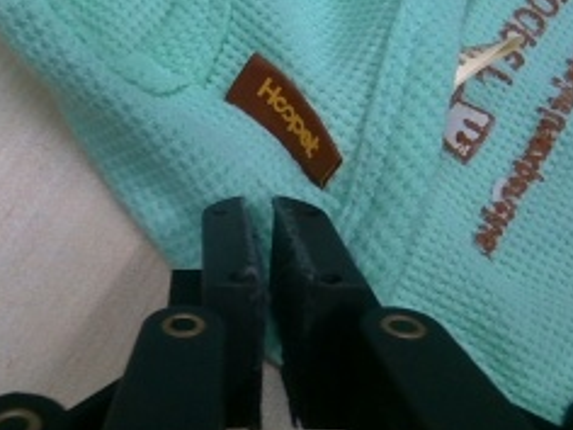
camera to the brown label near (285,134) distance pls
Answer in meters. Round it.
Somewhere near 0.10m.
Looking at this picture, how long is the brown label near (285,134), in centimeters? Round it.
I'd say 3cm.
